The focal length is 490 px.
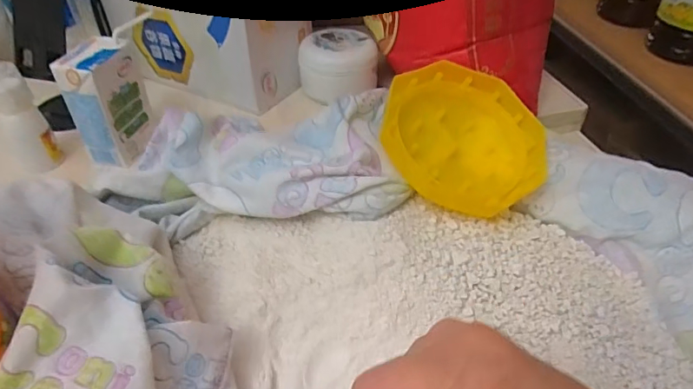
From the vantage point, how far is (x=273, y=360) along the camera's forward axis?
0.35 metres

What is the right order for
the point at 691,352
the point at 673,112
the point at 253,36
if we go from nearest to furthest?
the point at 691,352 → the point at 253,36 → the point at 673,112

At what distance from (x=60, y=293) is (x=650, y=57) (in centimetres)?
117.8

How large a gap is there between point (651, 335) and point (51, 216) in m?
0.44

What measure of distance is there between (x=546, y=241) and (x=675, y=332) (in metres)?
0.11

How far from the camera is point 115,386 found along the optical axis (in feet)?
0.82

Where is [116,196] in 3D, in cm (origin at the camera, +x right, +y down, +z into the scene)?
(-20.8, 0.2, 44.1)

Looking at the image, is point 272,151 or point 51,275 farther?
point 272,151

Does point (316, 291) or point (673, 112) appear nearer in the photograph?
point (316, 291)

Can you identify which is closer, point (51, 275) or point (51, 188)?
point (51, 275)

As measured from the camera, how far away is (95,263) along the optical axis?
12.03 inches

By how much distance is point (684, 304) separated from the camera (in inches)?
14.00

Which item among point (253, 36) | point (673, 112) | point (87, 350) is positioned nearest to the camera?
point (87, 350)

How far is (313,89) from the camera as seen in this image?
0.55 meters

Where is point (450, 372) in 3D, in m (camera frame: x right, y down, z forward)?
(0.033, 0.056, 0.153)

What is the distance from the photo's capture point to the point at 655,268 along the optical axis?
1.257 ft

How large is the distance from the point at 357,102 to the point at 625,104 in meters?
0.86

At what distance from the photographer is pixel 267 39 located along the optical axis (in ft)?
1.71

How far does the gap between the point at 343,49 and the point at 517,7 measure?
7.26 inches

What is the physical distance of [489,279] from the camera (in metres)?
0.36

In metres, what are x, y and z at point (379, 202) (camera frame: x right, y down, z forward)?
(0.025, 0.006, 0.374)

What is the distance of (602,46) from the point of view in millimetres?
1090

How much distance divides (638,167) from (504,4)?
0.621 ft
